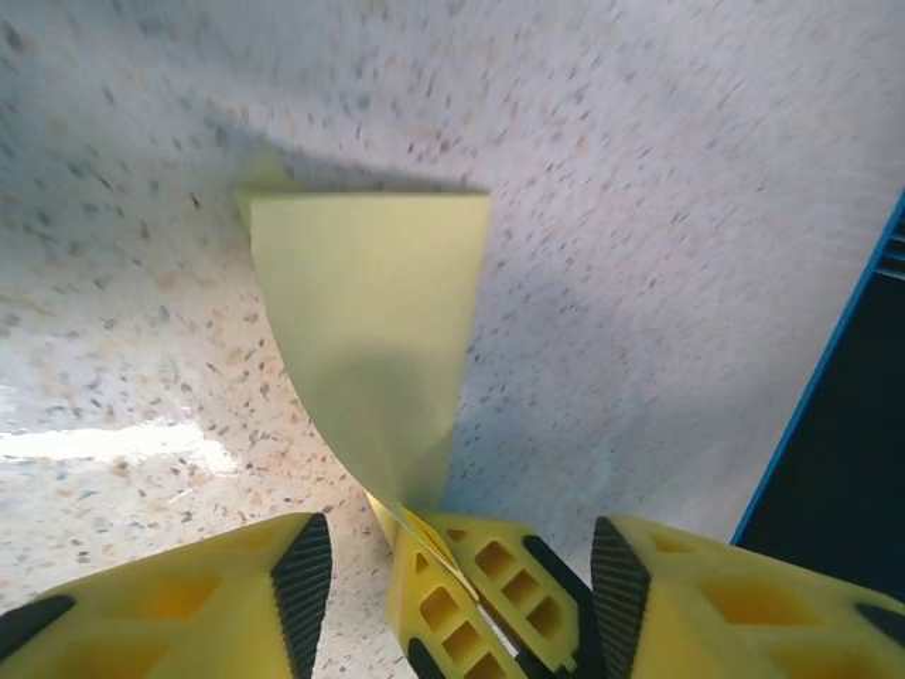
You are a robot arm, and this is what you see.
How far forward must the end effector still travel before its fingertips draw level with the paper @ [369, 276]?
Options: 8.0 cm | 4.4 cm | 2.4 cm | 1.3 cm
8.0 cm
Please report the left/right offset of the paper @ [369, 276] from the gripper.
Options: right: 2.6 cm | left: 2.6 cm
left: 2.6 cm
